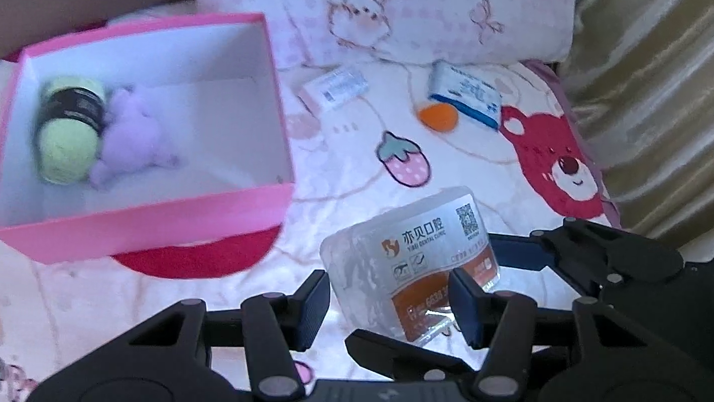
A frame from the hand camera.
the blue-white tissue pack max extent: 0.12 m
shallower of the green yarn ball and the small white carton: the green yarn ball
